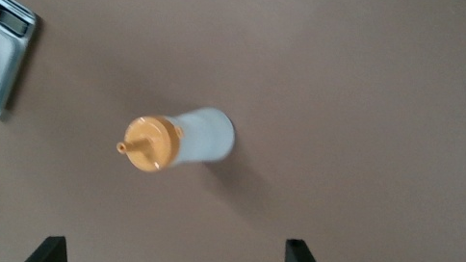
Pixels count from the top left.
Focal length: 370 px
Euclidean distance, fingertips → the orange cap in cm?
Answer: roughly 19.9 cm
